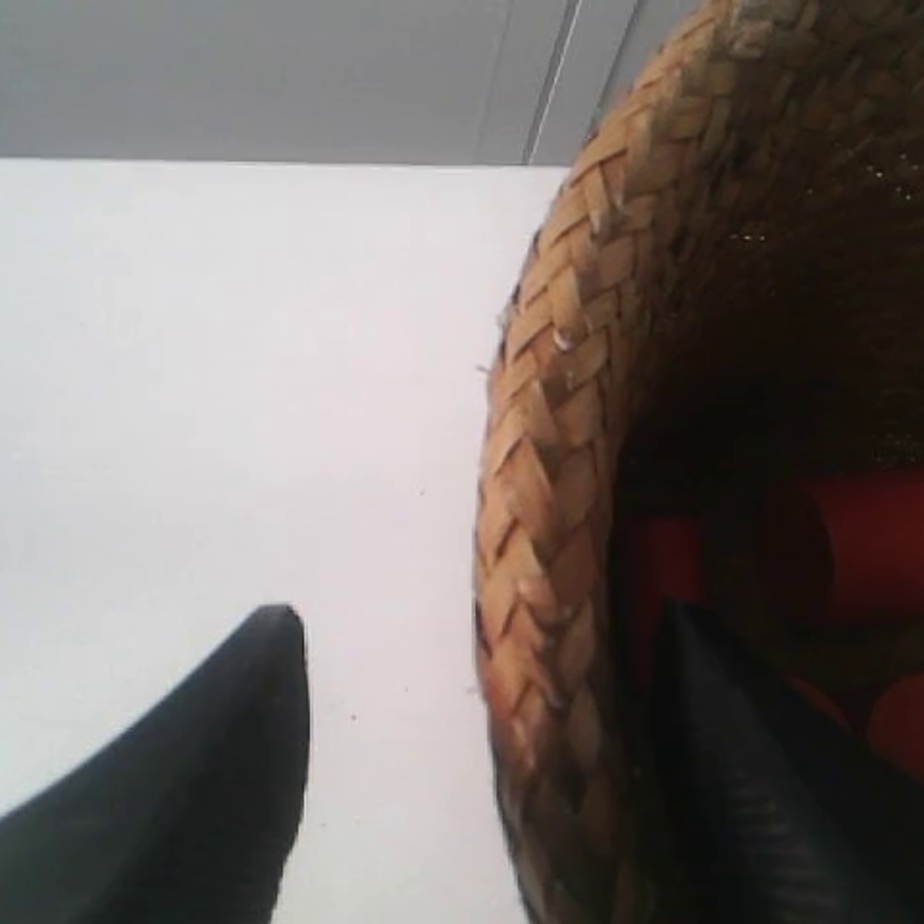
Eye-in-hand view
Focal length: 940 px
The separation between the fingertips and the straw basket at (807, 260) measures 14.3 centimetres.
